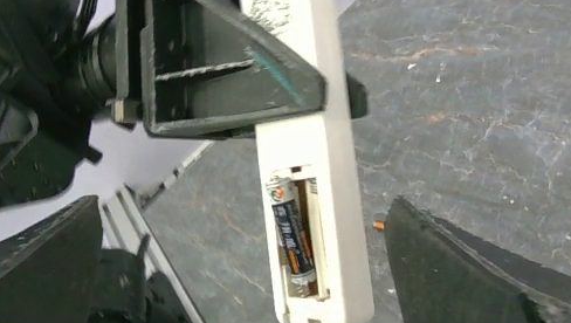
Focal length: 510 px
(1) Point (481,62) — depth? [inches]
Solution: Approximately 22.5 in.
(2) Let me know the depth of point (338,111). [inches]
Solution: Approximately 7.6 in.
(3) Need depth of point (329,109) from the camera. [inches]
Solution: Approximately 7.4 in.
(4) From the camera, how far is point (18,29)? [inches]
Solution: Approximately 10.0 in.
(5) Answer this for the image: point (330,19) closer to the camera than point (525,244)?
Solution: Yes.
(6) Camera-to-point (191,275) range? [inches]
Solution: Approximately 23.6 in.
